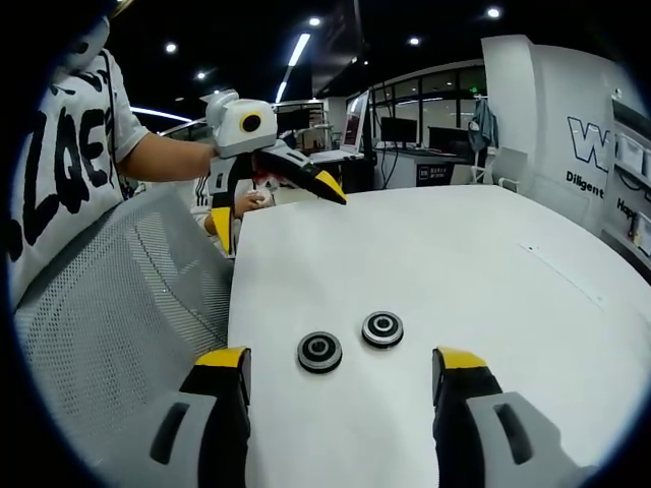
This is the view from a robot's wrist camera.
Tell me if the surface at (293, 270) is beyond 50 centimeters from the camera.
No

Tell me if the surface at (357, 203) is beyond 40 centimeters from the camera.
Yes

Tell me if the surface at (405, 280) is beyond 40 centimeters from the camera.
No

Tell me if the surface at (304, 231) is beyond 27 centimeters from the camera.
Yes

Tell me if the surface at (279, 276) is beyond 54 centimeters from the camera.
No

